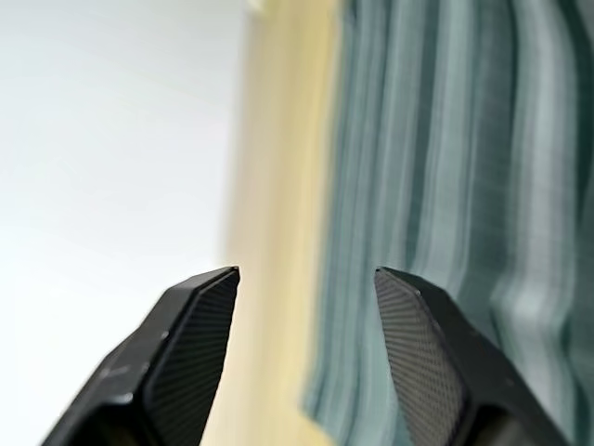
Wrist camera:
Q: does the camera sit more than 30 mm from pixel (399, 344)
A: yep
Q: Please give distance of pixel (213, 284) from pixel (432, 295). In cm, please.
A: 5.7 cm
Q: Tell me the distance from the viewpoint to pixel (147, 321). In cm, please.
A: 6.4 cm
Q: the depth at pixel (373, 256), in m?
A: 0.192 m
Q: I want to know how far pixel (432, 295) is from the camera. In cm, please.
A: 7.0 cm
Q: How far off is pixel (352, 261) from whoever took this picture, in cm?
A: 21.3 cm
